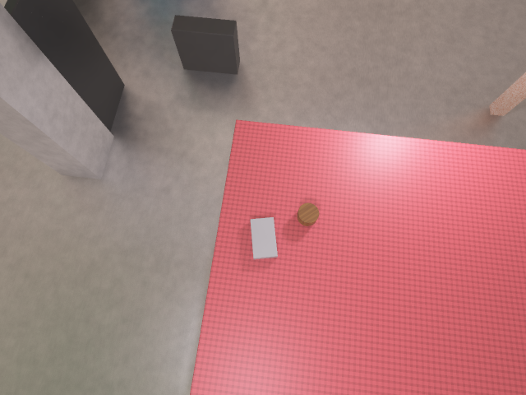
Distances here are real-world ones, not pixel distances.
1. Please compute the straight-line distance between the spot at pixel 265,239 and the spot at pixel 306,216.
0.14 m
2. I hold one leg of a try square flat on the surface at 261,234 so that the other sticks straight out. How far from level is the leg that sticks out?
90°
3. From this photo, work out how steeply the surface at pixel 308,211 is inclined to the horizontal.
0°
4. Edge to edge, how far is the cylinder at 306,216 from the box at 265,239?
0.07 m
